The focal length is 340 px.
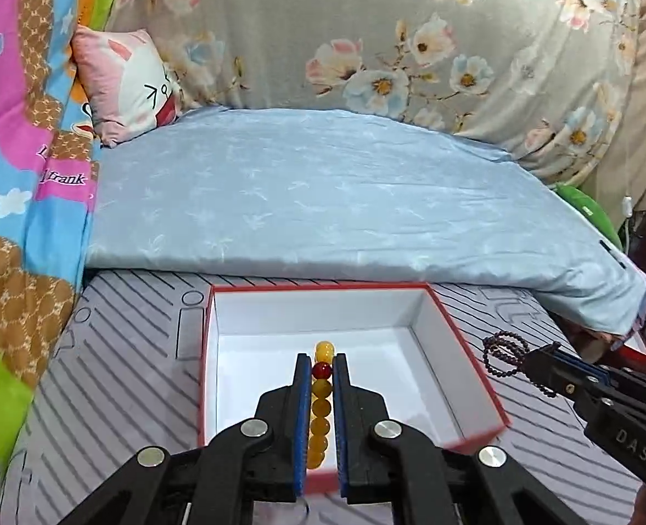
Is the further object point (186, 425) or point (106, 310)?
point (106, 310)

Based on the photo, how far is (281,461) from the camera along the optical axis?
6.7 cm

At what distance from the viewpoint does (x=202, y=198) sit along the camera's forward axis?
506 millimetres

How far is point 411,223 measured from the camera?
0.543 meters

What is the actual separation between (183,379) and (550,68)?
1.377m

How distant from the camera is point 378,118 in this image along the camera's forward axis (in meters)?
1.073

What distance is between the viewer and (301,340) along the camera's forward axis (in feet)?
1.145

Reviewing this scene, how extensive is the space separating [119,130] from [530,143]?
1.353 m

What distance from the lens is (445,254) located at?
0.469 meters

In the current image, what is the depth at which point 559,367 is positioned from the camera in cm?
14.8

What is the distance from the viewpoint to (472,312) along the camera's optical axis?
0.420 metres

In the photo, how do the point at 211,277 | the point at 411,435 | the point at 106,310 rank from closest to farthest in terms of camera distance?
the point at 411,435, the point at 106,310, the point at 211,277

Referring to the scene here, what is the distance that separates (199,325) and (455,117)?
3.743 feet

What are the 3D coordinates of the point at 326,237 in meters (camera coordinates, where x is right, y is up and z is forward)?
(0.005, 0.034, 0.464)

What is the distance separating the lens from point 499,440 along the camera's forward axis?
26.4 centimetres

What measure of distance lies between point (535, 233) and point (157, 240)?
71.2 centimetres

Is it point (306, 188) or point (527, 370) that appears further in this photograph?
point (306, 188)

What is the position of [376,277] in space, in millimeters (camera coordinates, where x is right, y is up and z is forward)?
(70, -19, 436)

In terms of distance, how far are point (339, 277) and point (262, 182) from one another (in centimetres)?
25.9

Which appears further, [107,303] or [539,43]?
[539,43]

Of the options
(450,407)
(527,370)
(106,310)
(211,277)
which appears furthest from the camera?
(211,277)

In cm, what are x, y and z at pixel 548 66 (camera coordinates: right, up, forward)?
(80.8, 71.3, 85.8)

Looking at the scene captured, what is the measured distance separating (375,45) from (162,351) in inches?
41.00
